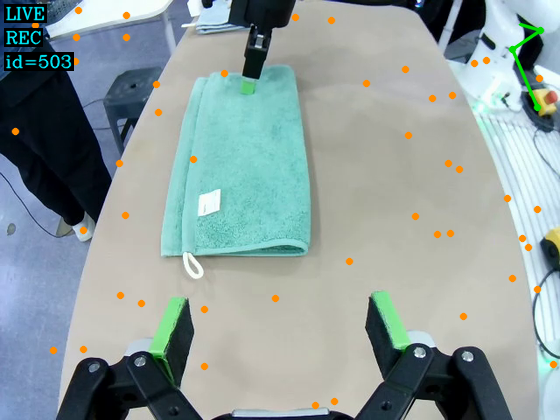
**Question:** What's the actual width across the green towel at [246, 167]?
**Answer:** Close to 18.6 cm.

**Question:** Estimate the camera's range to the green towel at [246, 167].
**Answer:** Its depth is about 42.3 cm.

